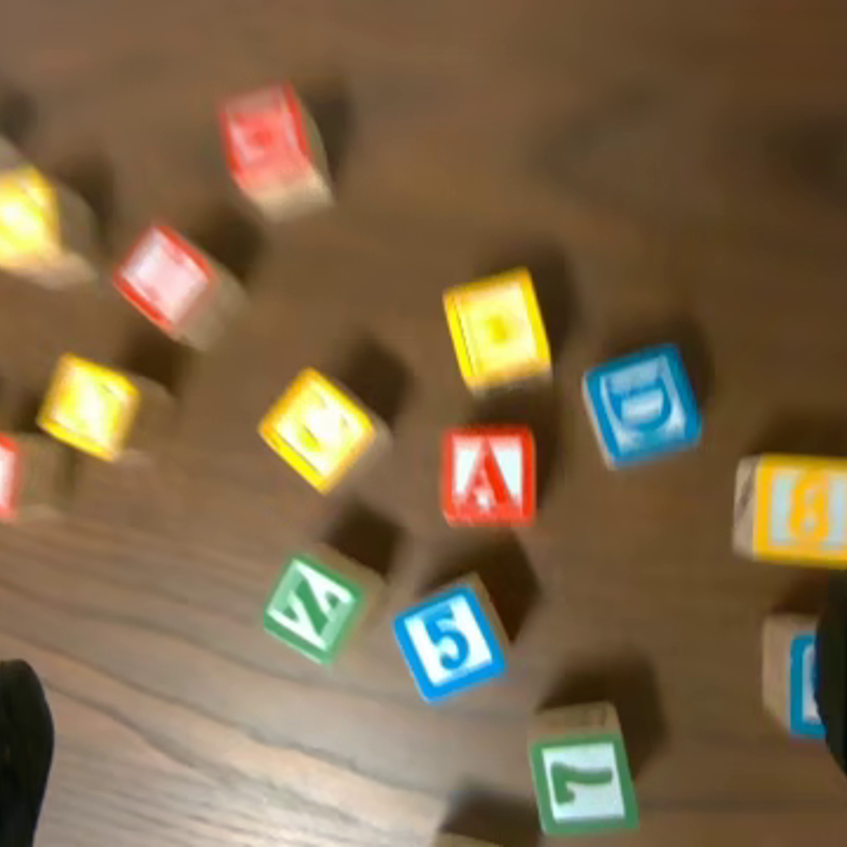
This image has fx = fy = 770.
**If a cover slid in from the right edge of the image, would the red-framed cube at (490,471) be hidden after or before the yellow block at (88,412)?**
before

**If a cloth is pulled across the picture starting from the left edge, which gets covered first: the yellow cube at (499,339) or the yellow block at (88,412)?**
the yellow block

